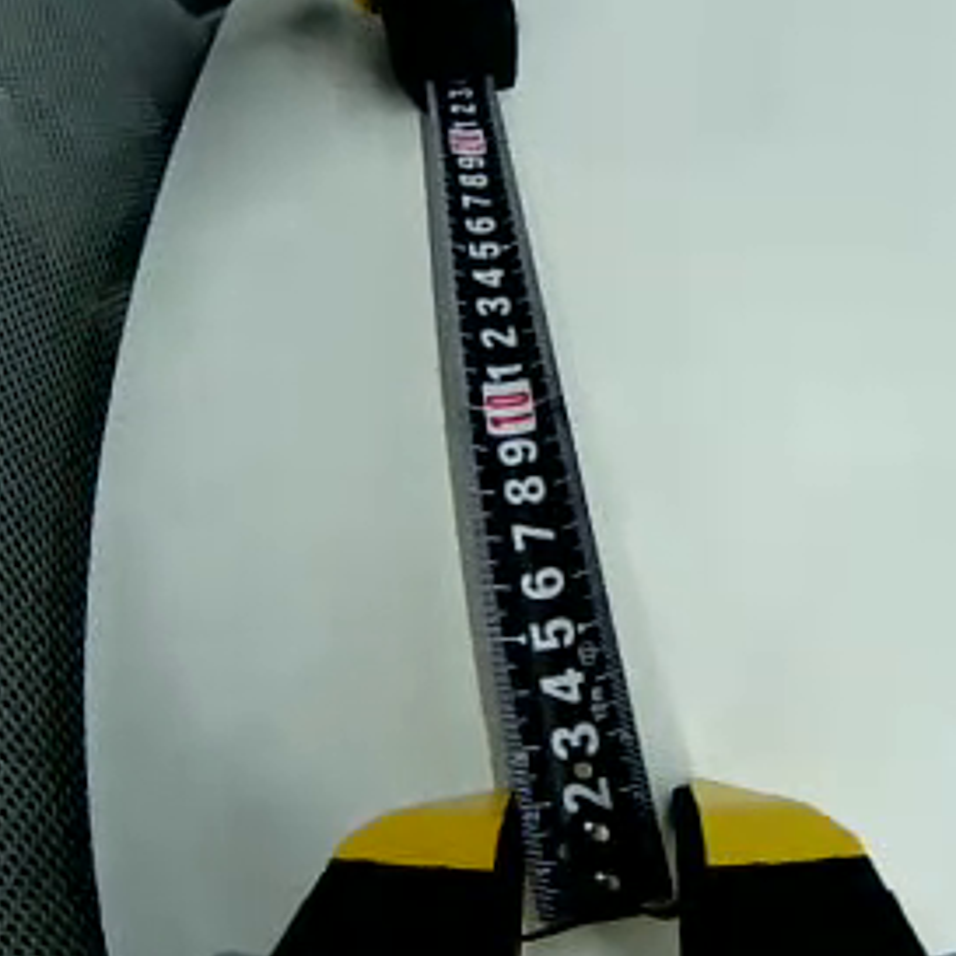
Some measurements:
Prompt: The tape measure near (544, 642) width?
Response: Approximately 0.026 metres.

